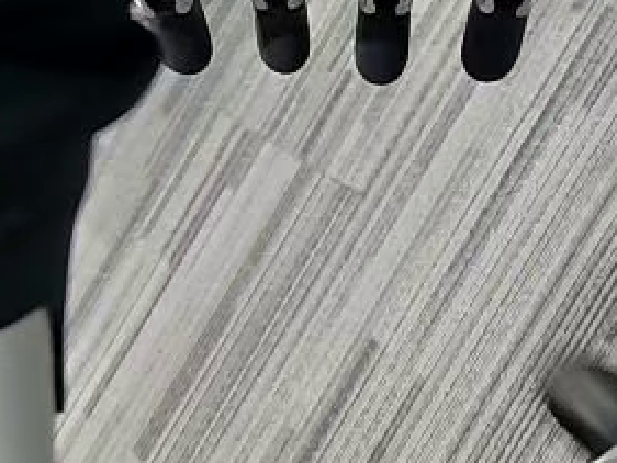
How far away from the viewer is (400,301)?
71.7cm

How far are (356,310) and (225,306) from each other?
19.2 cm

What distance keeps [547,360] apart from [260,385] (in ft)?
1.081

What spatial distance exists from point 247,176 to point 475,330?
37.0 centimetres

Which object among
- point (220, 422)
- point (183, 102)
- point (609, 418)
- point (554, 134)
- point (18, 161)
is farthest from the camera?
point (183, 102)

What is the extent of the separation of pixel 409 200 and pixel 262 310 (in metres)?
0.222

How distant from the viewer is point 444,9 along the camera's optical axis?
30.72 inches

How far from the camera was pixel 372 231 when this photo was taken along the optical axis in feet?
2.488

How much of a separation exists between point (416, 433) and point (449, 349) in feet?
0.285

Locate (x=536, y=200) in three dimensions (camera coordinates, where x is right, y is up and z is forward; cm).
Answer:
(22.1, 3.0, 66.1)

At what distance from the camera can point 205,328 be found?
86.9 cm

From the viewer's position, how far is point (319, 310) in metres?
0.773

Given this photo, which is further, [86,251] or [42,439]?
[86,251]

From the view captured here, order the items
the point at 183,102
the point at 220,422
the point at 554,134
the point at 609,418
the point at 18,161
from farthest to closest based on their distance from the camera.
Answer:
1. the point at 183,102
2. the point at 220,422
3. the point at 554,134
4. the point at 609,418
5. the point at 18,161

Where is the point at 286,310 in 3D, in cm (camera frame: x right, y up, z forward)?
(-2.5, -9.1, 80.0)

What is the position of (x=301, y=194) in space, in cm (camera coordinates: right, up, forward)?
(-0.7, 4.5, 83.0)

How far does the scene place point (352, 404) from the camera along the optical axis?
0.719 m

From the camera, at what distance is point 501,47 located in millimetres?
166

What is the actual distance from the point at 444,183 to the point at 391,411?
0.241m

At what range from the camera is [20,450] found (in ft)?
0.261

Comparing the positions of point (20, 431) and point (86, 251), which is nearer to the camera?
point (20, 431)

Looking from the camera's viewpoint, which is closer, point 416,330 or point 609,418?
point 609,418

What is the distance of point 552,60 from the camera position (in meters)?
0.689
